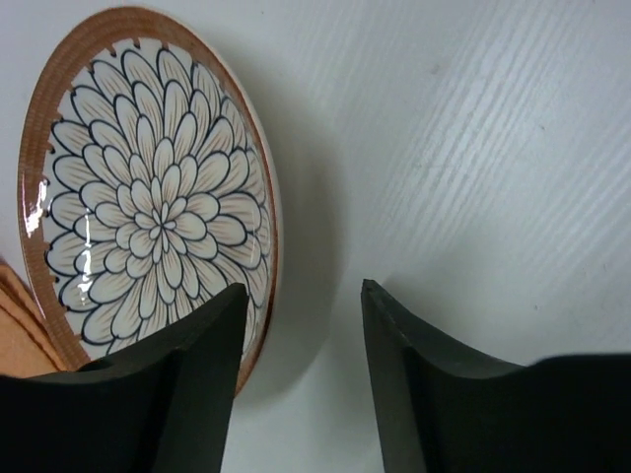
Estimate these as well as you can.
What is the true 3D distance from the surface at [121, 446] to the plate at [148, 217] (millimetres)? Approximately 183 millimetres.
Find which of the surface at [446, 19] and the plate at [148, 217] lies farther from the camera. The plate at [148, 217] sits farther back.
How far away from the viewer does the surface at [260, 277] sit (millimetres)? Roughly 187 millimetres from the viewpoint.
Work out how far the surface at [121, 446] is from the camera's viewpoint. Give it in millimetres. I'd estimate 59 millimetres.
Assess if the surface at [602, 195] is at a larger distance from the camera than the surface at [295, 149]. no
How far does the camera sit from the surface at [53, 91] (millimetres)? About 212 millimetres from the camera.
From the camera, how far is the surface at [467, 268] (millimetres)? The surface at [467, 268] sits about 140 millimetres away.
